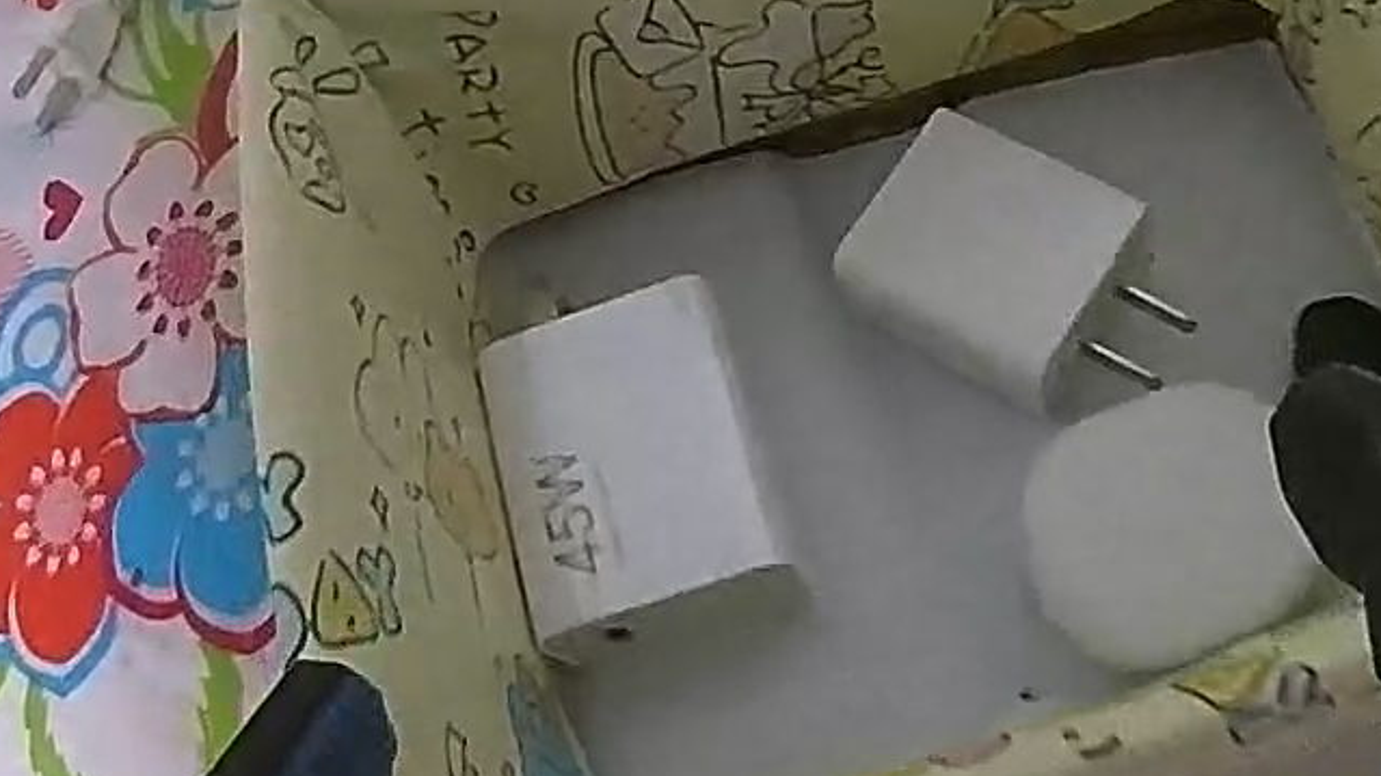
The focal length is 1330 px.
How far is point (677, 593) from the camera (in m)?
0.208
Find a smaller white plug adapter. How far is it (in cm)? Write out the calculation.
Location: (995, 262)
Endpoints: (967, 377), (1080, 171)
Size in the image = √((1080 - 967)² + (377 - 171)²) = 235 px
True size ≈ 4.2 cm
Distance from the camera = focal length × true size / size in the image = 1330 × 4.2 / 235 = 23.8 cm
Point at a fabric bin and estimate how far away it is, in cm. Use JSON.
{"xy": [357, 316], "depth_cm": 18.2}
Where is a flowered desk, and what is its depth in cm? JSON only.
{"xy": [11, 532], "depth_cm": 25.4}
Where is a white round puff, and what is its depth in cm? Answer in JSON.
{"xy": [1168, 532], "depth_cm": 21.3}
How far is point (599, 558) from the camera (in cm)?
21.1
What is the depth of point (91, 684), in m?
0.238
